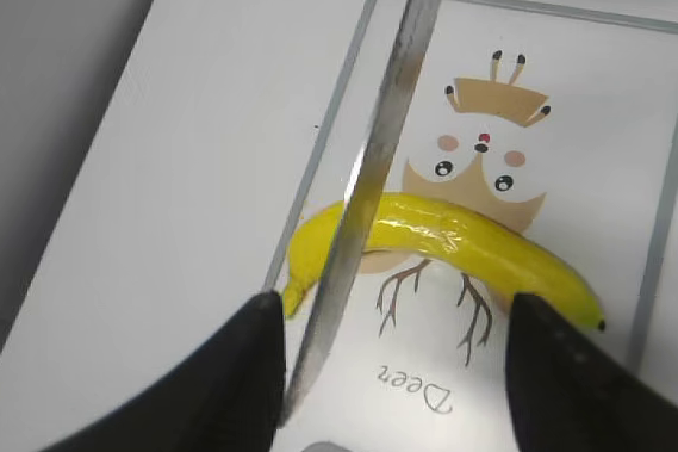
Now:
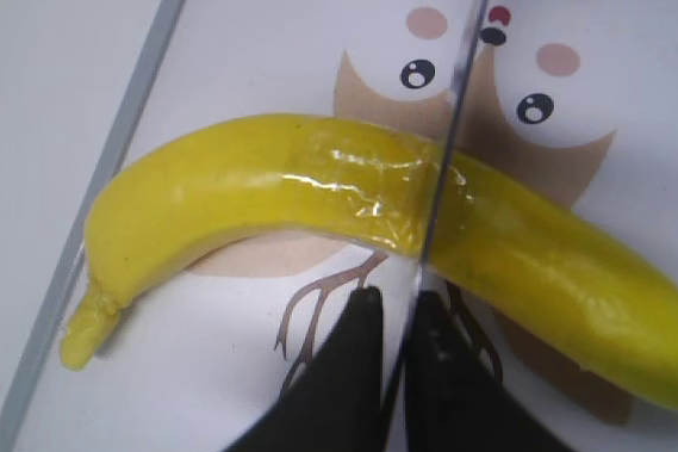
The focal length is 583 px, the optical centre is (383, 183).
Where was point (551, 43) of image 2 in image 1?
[511, 150]
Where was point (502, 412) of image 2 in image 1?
on the gripper
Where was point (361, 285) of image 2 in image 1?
[418, 276]
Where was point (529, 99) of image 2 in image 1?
[501, 178]
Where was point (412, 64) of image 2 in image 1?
[441, 164]
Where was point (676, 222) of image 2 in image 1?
[579, 238]
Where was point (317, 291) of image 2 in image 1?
[396, 279]
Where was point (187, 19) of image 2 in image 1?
[330, 147]
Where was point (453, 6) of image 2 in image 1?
[460, 134]
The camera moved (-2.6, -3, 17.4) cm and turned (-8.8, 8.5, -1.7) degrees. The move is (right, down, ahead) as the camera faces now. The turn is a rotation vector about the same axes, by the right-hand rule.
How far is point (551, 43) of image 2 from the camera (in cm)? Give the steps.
Same point in image 1: (511, 150)
Lens distortion: small
Without the rotation = (511, 150) rotated by (8.8, -8.5, 1.7) degrees = (426, 63)
Parallax in x = 426 - 551 = -125 px
Pixels from centre = 426 - 383 = 43 px
Depth = (focal length * move right - pixels from centre * move ahead) / parallax = (583 * (-2.6) - 43 * 17.4) / (-125) = (-1515.8 - 748.2) / (-125) = -2264 / (-125) = 18.1 cm
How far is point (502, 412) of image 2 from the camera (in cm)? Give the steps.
Same point in image 1: it moves with the camera, so can't triangulate
Estimated depth ≈ 7.7 cm
